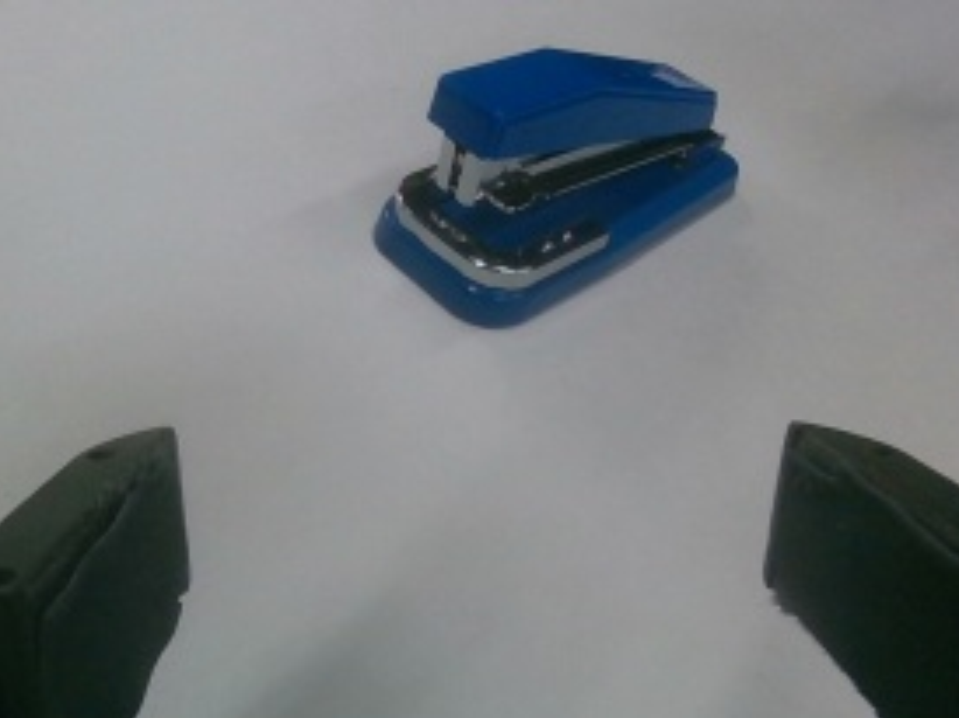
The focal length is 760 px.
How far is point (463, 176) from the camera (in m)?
0.199
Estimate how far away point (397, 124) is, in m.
0.279
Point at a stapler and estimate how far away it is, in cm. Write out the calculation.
Position in the image: (586, 162)
Endpoints: (481, 65), (607, 267)
Size in pixels = sqrt((607 - 481)^2 + (267 - 65)^2) = 238 px
Actual size: about 6.7 cm
Distance from the camera = focal length * actual size / size in pixels = 760 * 6.7 / 238 = 21.4 cm
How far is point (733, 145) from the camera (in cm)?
29.9
